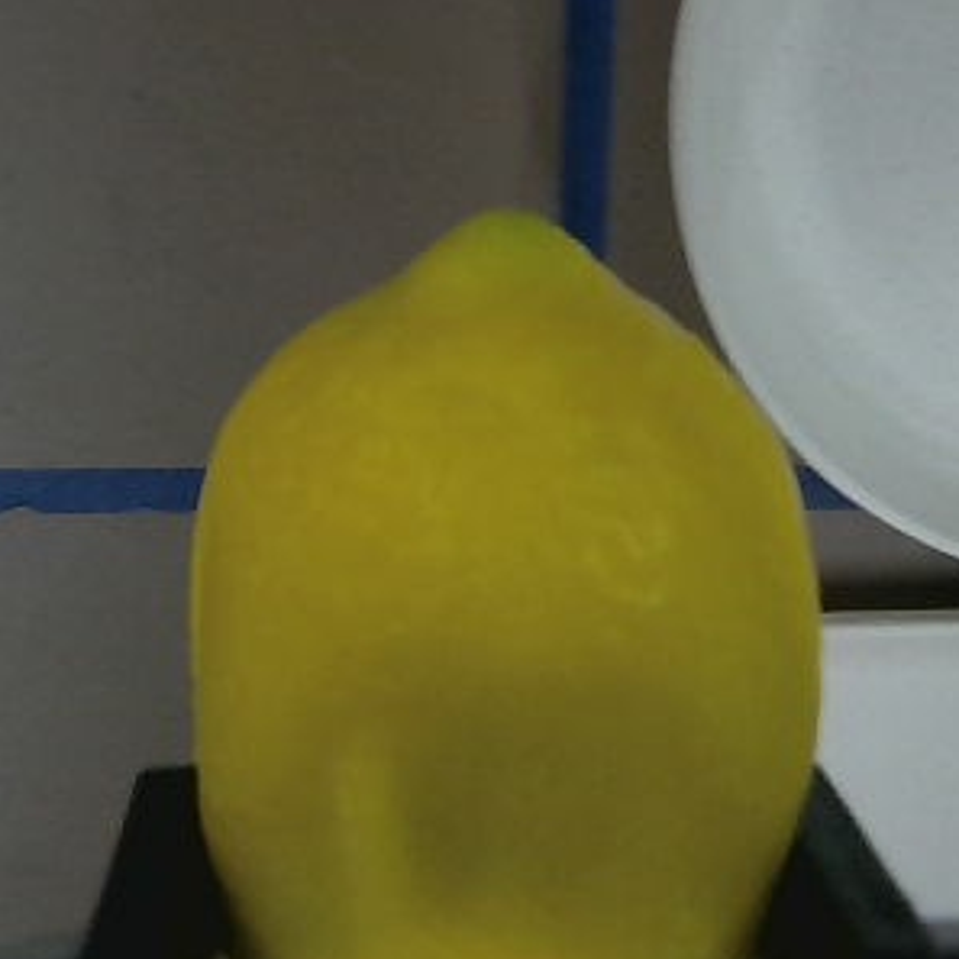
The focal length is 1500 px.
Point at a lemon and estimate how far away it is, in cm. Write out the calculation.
Location: (505, 592)
Opposite edges: (195, 645), (815, 645)
Size in the image = 815 - 195 = 620 px
Physical size ~ 5.9 cm
Distance from the camera = focal length * physical size / size in the image = 1500 * 5.9 / 620 = 14.3 cm
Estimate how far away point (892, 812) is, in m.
0.343
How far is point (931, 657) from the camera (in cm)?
33.1
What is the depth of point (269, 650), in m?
0.137
